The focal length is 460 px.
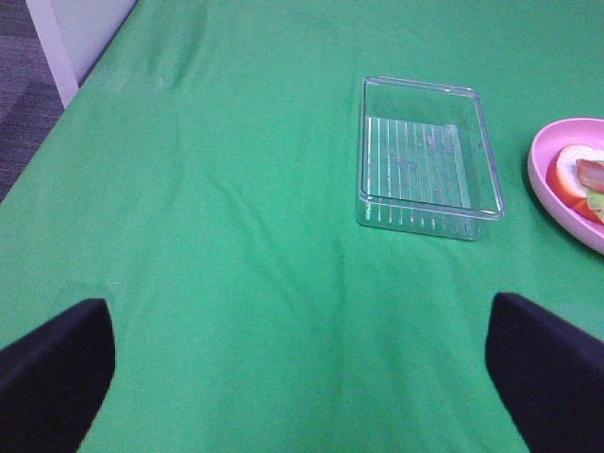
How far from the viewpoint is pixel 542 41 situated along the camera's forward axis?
0.721 m

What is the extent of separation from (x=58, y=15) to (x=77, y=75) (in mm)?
74

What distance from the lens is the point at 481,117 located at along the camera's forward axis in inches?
20.42

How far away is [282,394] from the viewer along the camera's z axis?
35.1 cm

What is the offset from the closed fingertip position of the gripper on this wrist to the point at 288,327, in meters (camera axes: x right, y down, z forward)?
(-0.010, 0.068, 0.264)

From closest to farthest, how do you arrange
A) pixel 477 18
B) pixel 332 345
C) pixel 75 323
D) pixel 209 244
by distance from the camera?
pixel 75 323 < pixel 332 345 < pixel 209 244 < pixel 477 18

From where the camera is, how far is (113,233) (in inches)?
16.72

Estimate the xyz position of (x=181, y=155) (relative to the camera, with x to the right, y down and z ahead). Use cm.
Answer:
(-12.6, -5.4, 49.5)

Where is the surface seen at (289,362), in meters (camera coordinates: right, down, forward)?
(-0.009, 0.123, 0.367)

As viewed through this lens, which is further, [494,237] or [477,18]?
[477,18]

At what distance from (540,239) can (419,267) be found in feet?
0.451

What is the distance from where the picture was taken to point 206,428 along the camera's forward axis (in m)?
0.331

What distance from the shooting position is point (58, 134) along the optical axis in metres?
0.495

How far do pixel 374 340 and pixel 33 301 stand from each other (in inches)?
10.90

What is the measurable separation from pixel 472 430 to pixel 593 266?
21.9cm

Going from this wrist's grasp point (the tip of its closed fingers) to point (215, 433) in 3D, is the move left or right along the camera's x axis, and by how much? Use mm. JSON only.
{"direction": "left", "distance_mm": 59}

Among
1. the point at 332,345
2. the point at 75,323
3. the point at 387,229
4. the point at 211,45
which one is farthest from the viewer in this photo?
the point at 211,45

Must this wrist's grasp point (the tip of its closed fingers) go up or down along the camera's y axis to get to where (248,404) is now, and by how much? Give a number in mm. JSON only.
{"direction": "down", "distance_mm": 114}

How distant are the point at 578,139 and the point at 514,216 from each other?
15.8 cm

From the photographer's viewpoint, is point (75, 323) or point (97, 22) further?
point (97, 22)

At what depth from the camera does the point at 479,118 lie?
0.520 metres

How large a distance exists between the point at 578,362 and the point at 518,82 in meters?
0.643

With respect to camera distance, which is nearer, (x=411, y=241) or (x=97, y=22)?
(x=411, y=241)

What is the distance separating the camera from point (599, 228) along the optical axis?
47.2cm

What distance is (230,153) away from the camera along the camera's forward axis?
0.504 metres

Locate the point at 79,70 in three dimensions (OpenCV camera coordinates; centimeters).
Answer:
(-26.0, -16.0, 55.4)

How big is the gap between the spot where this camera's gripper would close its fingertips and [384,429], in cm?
26.6
